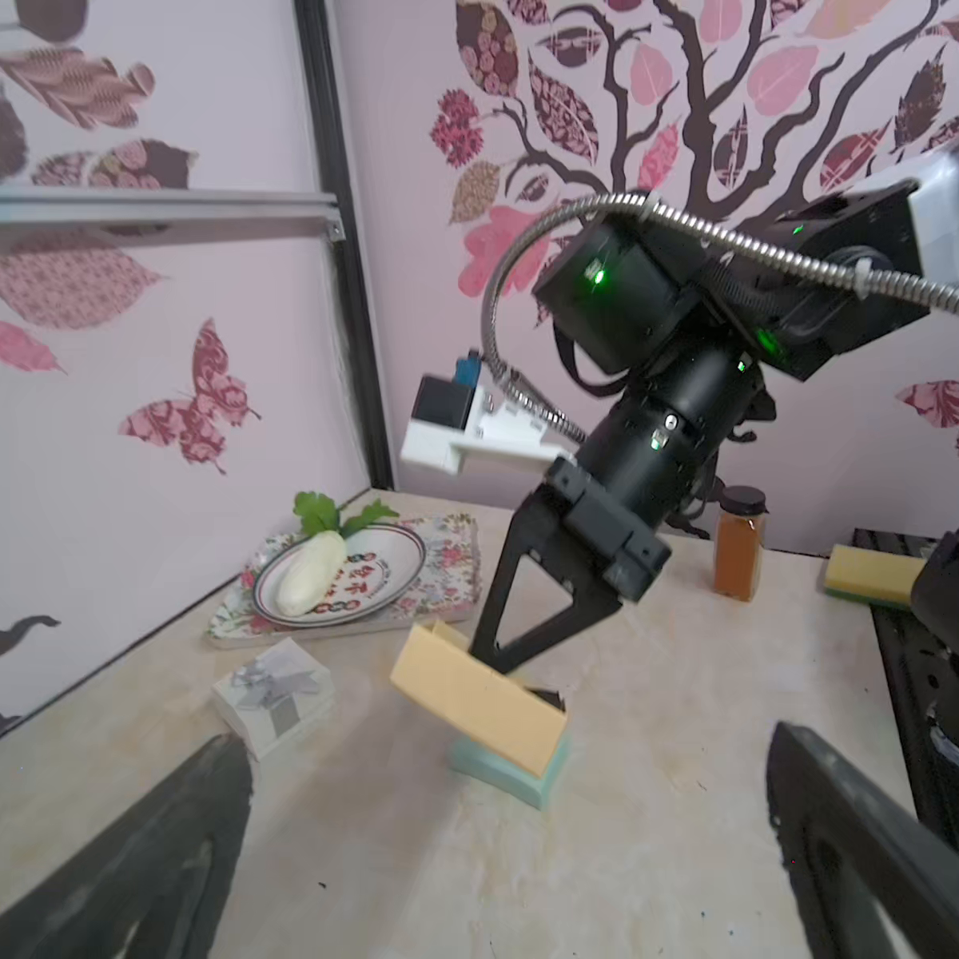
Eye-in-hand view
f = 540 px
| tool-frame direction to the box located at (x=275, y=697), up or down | down |
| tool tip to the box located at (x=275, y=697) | 40.9 centimetres |
